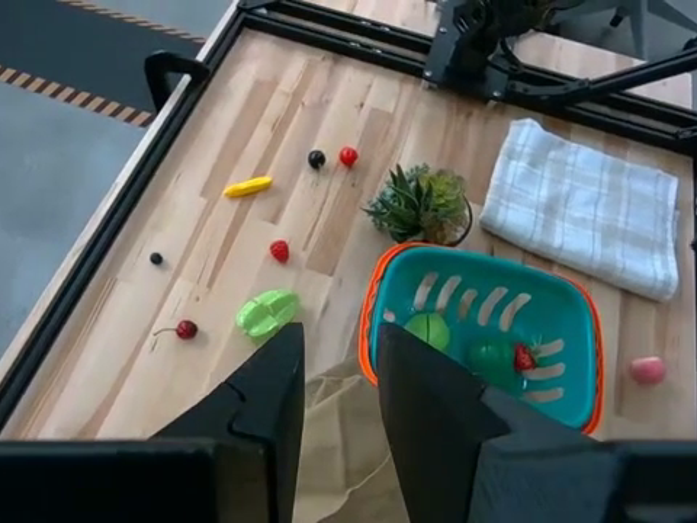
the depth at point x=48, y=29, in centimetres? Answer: Somewhere near 188.3 centimetres.
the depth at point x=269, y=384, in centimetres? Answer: Somewhere near 7.3 centimetres.
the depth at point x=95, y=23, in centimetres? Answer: Somewhere near 193.0 centimetres.
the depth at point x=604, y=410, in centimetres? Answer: Somewhere near 56.8 centimetres.
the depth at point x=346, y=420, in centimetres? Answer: Somewhere near 49.0 centimetres.
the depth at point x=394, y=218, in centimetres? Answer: Somewhere near 54.0 centimetres.
